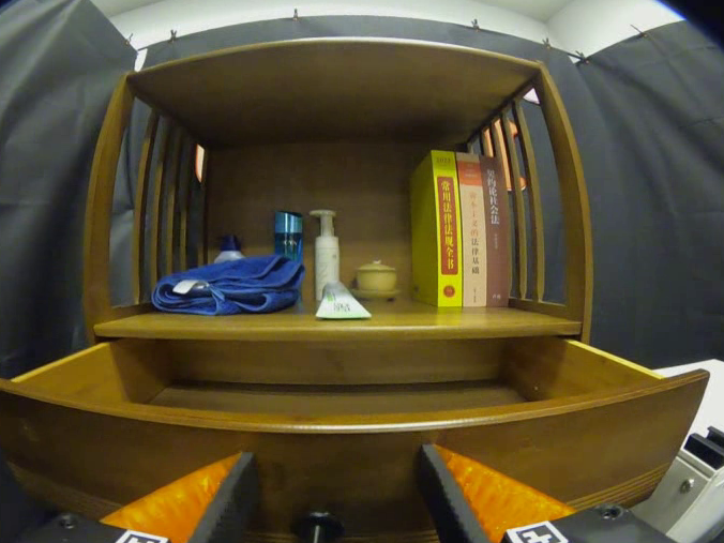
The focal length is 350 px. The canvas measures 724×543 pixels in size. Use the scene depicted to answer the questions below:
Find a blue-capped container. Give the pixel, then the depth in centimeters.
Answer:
(288, 235), 60.8 centimeters

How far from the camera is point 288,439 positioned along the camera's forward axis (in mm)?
134

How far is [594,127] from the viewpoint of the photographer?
855 mm

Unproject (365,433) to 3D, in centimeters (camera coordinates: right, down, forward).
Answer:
(0.3, 7.9, 13.7)

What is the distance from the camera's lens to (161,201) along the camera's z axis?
1.508 feet

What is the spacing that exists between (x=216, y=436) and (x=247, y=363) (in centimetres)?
32.6

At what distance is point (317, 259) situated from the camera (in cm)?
62.7

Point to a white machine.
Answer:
[723,446]

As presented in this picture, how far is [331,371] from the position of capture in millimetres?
450

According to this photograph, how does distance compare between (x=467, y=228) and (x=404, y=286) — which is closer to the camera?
(x=467, y=228)

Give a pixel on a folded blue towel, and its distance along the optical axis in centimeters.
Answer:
(230,285), 40.4 centimeters

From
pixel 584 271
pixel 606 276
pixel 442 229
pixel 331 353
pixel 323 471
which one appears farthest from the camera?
pixel 606 276

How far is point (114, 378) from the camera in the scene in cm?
27.9

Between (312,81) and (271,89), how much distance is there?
0.061m

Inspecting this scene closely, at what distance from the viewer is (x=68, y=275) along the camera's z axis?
647 millimetres

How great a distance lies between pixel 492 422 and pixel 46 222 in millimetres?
927

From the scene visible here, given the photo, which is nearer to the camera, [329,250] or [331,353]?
[331,353]

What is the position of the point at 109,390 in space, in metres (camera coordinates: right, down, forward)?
(-0.252, 0.127, 0.264)

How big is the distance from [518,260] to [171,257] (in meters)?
0.527

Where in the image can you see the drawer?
[337, 435]

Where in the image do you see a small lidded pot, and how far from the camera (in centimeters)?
(376, 277), 58.9 centimeters

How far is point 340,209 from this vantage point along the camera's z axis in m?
0.669

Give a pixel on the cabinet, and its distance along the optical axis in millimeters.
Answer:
(337,92), 475 millimeters
